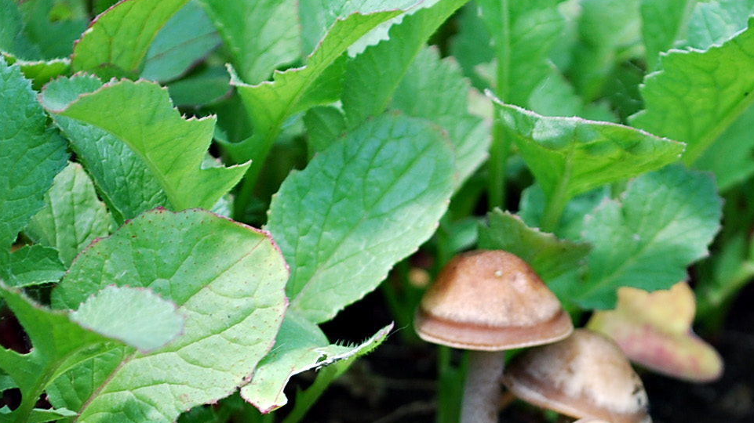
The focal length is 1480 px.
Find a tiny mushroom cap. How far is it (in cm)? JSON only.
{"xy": [491, 305], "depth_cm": 15.0}
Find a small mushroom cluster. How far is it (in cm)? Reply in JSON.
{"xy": [544, 381], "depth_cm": 16.0}
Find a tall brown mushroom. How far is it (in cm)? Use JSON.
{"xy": [489, 332], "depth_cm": 15.0}
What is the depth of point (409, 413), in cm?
18.9
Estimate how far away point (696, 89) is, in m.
0.158
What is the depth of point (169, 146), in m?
0.142
